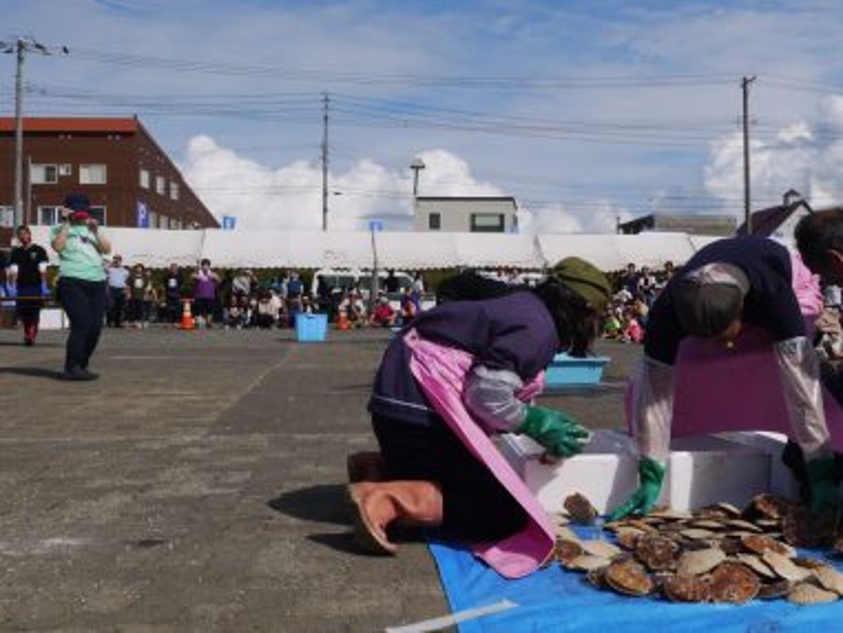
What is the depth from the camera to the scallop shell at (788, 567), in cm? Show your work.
Edge pixels: (762, 551), (803, 580)
Actual size parallel to the image plane ≈ 17.4 cm
Size in the image = √((803 - 762)² + (580 - 551)²) = 50 px
Focal length ≈ 1020 px
Distance from the camera = focal length · actual size / size in the image = 1020 · 17.4 / 50 = 355.0 cm
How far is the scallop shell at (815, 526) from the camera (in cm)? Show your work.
Edge pixels: (781, 522), (842, 522)
Actual size parallel to the image plane ≈ 24.9 cm
Size in the image = 842 - 781 = 61 px
Distance from the camera = focal length · actual size / size in the image = 1020 · 24.9 / 61 = 416.4 cm
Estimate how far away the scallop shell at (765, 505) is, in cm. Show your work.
Edge pixels: (747, 503), (790, 510)
Actual size parallel to the image plane ≈ 18.4 cm
Size in the image = √((790 - 747)² + (510 - 503)²) = 44 px
Distance from the camera = focal length · actual size / size in the image = 1020 · 18.4 / 44 = 426.5 cm
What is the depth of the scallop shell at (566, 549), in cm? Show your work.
Edge pixels: (554, 551), (583, 551)
Actual size parallel to the image plane ≈ 10.9 cm
Size in the image = 583 - 554 = 29 px
Distance from the camera = focal length · actual size / size in the image = 1020 · 10.9 / 29 = 383.4 cm
